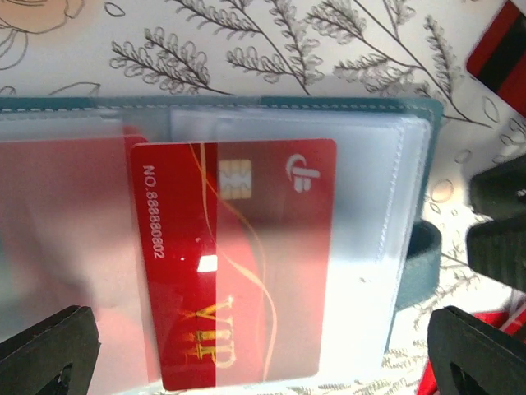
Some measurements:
If you stood in front of the camera facing into its lens, which hand would be on the side of the card holder @ column 26, row 243: right or left?
Answer:
right
The card holder @ column 26, row 243 lands on which side, right or left, if the image is flipped top-to-bottom?
Answer:
left
